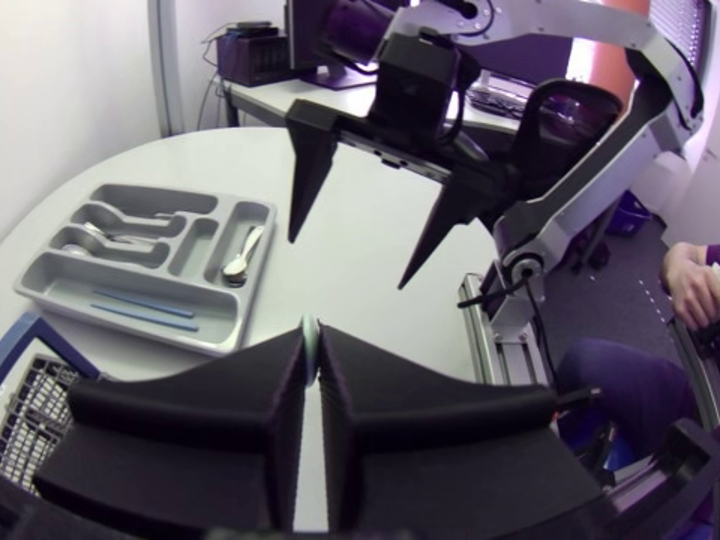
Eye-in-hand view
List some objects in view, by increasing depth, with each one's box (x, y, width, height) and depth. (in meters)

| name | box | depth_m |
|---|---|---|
| metal spoon | [222, 226, 42, 62] | 0.457 |
| gray cutlery tray | [14, 184, 262, 172] | 0.496 |
| computer monitor | [285, 0, 121, 90] | 0.967 |
| computer keyboard | [466, 90, 58, 30] | 1.265 |
| black office chair | [495, 80, 127, 120] | 1.308 |
| computer monitor | [466, 34, 107, 53] | 1.312 |

